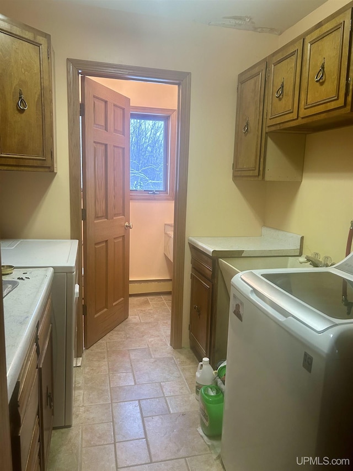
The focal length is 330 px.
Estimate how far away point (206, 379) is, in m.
2.002
